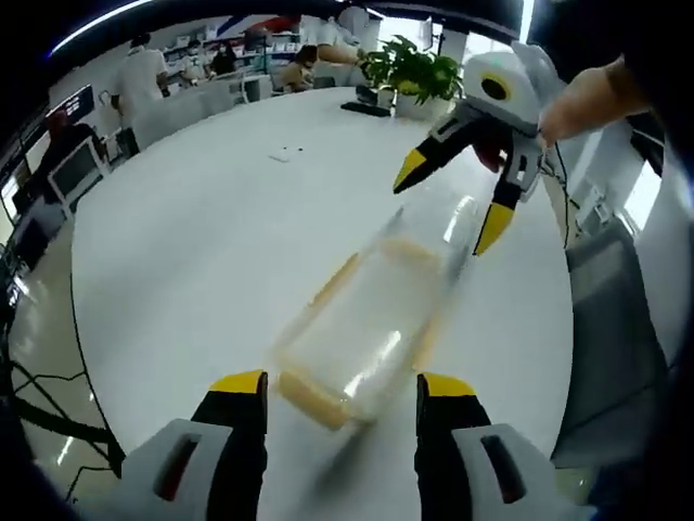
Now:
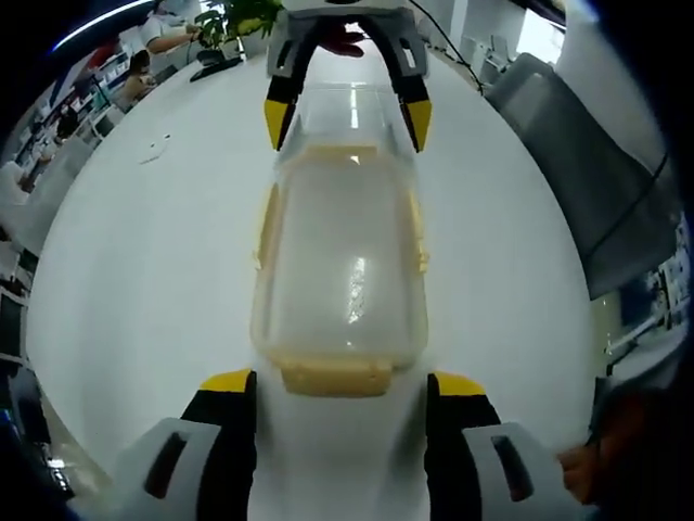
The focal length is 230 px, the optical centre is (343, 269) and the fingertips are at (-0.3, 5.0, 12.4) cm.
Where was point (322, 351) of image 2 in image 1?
[317, 378]
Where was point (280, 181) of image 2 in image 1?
[361, 253]
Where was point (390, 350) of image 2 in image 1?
[361, 403]
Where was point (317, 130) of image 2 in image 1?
[414, 226]
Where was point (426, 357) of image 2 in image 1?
[385, 423]
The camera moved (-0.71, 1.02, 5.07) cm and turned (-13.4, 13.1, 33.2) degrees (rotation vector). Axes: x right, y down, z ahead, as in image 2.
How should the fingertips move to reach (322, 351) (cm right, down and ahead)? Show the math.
In image 1: (317, 378)
Lens distortion: too large to triangulate
Depth by eye ~ 13.8 cm
Right of the camera ~ -1.3 cm
Down from the camera ~ 5.1 cm
From the fingertips = (right, down, depth) - fingertips = (-1.3, 5.1, 13.8) - (-0.3, 5.0, 12.4) = (-1.0, 0.1, 1.4) cm
If I closed now, would that point be between the fingertips? maybe
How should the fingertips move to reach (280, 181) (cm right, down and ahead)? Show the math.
In image 1: (361, 253)
Lens distortion: too large to triangulate
Depth by eye ~ 19.2 cm
Right of the camera ~ -5.7 cm
Down from the camera ~ -7.9 cm
From the fingertips = (right, down, depth) - fingertips = (-5.7, -7.9, 19.2) - (-0.3, 5.0, 12.4) = (-5.4, -12.9, 6.8) cm
If I closed now, would that point be between the fingertips? no
